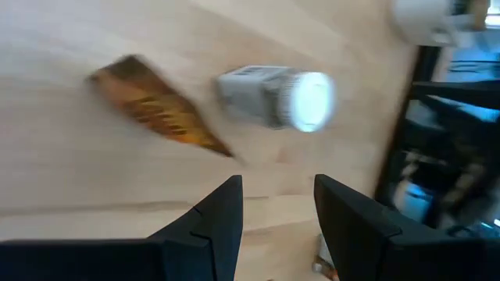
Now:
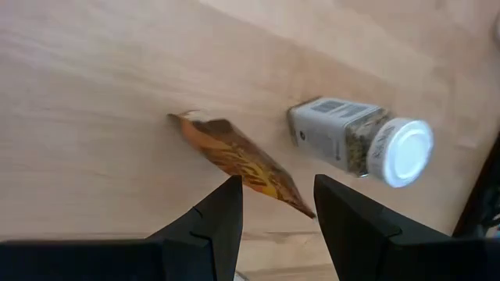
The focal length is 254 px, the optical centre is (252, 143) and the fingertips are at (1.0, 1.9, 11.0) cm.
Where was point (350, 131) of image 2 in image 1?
[263, 86]
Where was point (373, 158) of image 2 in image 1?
[282, 106]
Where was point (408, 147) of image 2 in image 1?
[312, 96]
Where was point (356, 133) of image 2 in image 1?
[268, 87]
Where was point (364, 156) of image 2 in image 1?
[276, 107]
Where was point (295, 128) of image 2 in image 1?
[223, 93]
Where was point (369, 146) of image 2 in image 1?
[278, 97]
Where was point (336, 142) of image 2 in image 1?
[254, 100]
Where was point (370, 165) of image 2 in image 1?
[281, 114]
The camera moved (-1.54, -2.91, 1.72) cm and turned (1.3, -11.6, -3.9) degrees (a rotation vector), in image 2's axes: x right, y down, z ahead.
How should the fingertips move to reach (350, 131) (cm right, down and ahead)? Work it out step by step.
Same point in image 1: (263, 86)
Lens distortion: small
Corrected for the turn = (263, 86) rotated by (-1.3, 11.6, 3.9) degrees = (319, 93)
Parallax in y = 93 - 131 = -38 px
Pixels from centre = 93 - 143 = -50 px
Depth = (focal length · move down - pixels from centre · move ahead) / parallax = (254 · (-2.91) - (-50) · 1.72) / (-38) = (-739.14 - (-86)) / (-38) = -653.14 / (-38) = 17.2 cm
Right of the camera = (x - centre x) · depth / focal length = (350 - 252) · 17.2 / 254 = 6.6 cm
Down from the camera = (y - centre y) · depth / focal length = (131 - 143) · 17.2 / 254 = -0.8 cm
Offset = (right, down, depth) - fingertips = (6.6, -0.8, 17.2) - (1.0, 1.9, 11.0) = (5.6, -2.7, 6.2) cm
If I closed now, would that point be between the fingertips? no
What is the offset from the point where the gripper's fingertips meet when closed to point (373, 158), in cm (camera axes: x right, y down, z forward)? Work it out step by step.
Same point in image 1: (282, 106)
Lens distortion: small
Corrected for the turn = (282, 106) rotated by (-1.3, 11.6, 3.9) degrees = (338, 114)
Parallax in y = 114 - 158 = -44 px
Pixels from centre = 114 - 143 = -29 px
Depth = (focal length · move down - pixels from centre · move ahead) / parallax = (254 · (-2.91) - (-29) · 1.72) / (-44) = (-739.14 - (-49.88)) / (-44) = -689.26 / (-44) = 15.7 cm
Right of the camera = (x - centre x) · depth / focal length = (373 - 252) · 15.7 / 254 = 7.5 cm
Down from the camera = (y - centre y) · depth / focal length = (158 - 143) · 15.7 / 254 = 0.9 cm
Offset = (right, down, depth) - fingertips = (7.5, 0.9, 15.7) - (1.0, 1.9, 11.0) = (6.5, -1.0, 4.7) cm
If I closed now, would that point be between the fingertips? no
